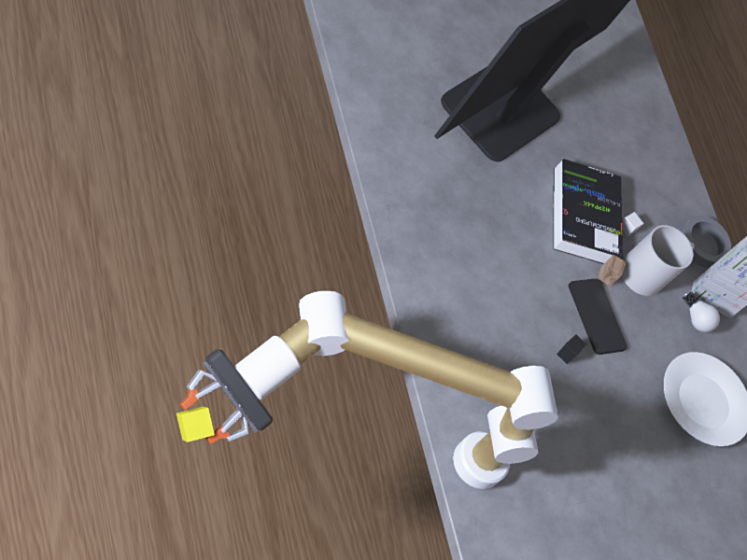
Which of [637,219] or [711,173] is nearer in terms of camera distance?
[637,219]

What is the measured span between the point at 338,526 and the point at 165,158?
0.920m

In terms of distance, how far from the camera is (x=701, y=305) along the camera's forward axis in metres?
2.885

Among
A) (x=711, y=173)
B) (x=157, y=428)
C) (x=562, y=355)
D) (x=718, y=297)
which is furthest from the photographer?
(x=711, y=173)

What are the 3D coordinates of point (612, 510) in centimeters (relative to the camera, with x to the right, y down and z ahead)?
(40.6, 39.2, 263.7)

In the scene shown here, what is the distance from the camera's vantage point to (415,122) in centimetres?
288.2

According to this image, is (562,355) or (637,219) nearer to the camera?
(562,355)

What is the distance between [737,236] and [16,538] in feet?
6.835

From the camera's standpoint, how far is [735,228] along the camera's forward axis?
4090mm

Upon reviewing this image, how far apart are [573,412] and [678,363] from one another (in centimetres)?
25.7

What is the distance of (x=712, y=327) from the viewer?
2879 millimetres

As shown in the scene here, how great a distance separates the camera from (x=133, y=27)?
11.892ft

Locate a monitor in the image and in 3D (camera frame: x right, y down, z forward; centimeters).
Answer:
[527, 71], at (28.0, -38.0, 282.5)

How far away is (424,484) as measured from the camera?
10.958ft

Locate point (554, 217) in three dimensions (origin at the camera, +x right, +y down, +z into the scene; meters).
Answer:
(0.339, -0.118, 2.904)

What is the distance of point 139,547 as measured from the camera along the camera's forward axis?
9.907 ft

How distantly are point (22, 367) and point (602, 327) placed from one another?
1.159 metres

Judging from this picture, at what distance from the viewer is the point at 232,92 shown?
3646 millimetres
